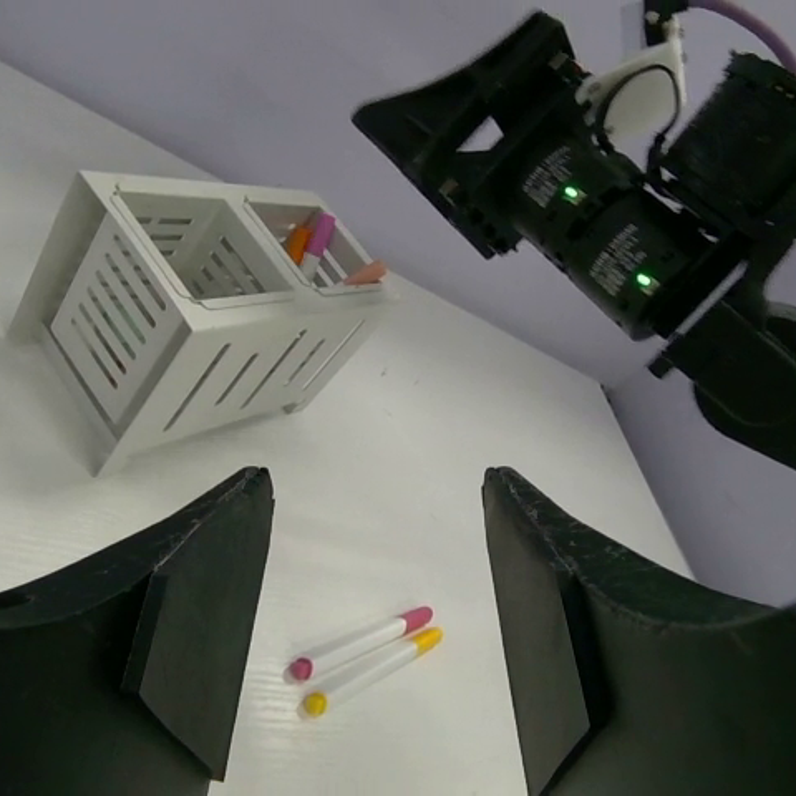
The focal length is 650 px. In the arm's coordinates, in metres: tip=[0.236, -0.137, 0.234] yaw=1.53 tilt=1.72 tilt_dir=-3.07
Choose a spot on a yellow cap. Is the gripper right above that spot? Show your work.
Yellow cap: pixel (427, 639)
Going straight down, the gripper lands at: (55, 782)
Offset right in the picture ≈ 0.198 m
Offset up in the picture ≈ 0.129 m
Picture right, in the arm's axes = (cos(yaw), sin(yaw)) = (cos(1.53), sin(1.53)) = (0.041, 0.999)
Picture up, in the arm's axes = (-sin(yaw), cos(yaw)) = (-0.999, 0.041)
Move = offset right × picture right + offset up × picture up = 0.198 × (0.041, 0.999) + 0.129 × (-0.999, 0.041) = (-0.121, 0.203) m
Target = tip + move = (0.236, -0.137) + (-0.121, 0.203) = (0.115, 0.066) m
Distance to move = √((-0.121)² + 0.203²) = 0.236 m
Lined up (within 0.02 m)? 0.236 ≥ 0.02, so no
